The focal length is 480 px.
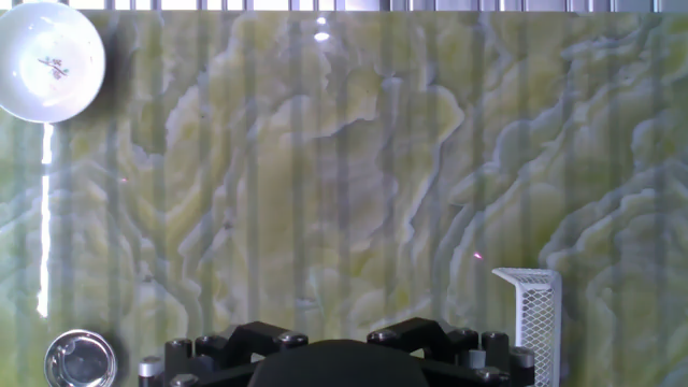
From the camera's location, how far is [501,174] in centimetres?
43.1

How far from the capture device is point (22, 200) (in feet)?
1.380

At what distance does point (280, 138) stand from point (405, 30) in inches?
5.76

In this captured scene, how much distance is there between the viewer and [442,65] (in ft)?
1.412

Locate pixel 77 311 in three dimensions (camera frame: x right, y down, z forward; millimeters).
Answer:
(-233, 106, 422)

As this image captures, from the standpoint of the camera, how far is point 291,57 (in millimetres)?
427

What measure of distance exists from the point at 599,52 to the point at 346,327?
33.1 cm

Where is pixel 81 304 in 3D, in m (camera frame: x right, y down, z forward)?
(-0.230, 0.100, 0.422)

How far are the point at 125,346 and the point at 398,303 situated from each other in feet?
0.788

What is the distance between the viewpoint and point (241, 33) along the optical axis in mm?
426

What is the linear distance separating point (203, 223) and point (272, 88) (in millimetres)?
132

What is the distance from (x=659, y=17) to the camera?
43.6 centimetres

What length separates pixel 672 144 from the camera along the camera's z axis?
1.427 ft

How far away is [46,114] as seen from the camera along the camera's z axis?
0.408m

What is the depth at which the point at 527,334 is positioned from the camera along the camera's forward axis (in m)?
0.365

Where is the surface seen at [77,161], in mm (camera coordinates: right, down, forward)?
(-233, -24, 422)

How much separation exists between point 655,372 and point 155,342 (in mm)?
443

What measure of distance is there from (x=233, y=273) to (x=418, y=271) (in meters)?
0.163
